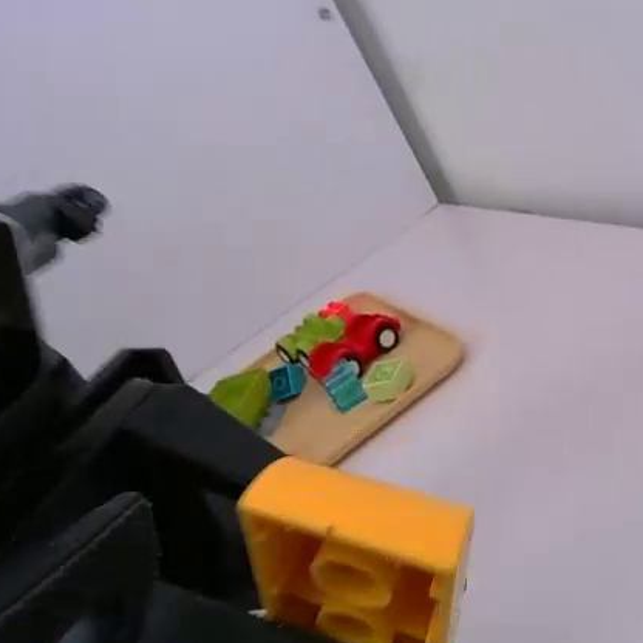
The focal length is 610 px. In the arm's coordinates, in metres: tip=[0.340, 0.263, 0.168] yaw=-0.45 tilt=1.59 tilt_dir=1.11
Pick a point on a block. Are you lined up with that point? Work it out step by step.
Block: at (357, 560)
Where the gripper would land, going straight down: (406, 523)
Offset right in the picture ≈ -0.004 m
Offset up in the picture ≈ -0.010 m
Picture right, in the arm's axes = (cos(yaw), sin(yaw)) = (cos(-0.45), sin(-0.45)) = (0.900, -0.435)
Picture up, in the arm's axes = (-sin(yaw), cos(yaw)) = (0.435, 0.900)
Move = offset right × picture right + offset up × picture up = -0.004 × (0.900, -0.435) + (-0.010) × (0.435, 0.900) = (-0.008, -0.007) m
Goal = tip + move = (0.340, 0.263) + (-0.008, -0.007) = (0.332, 0.256) m
Distance to move = √((-0.008)² + (-0.007)²) = 0.011 m
Lined up (within 0.02 m)? 0.011 < 0.02, so yes
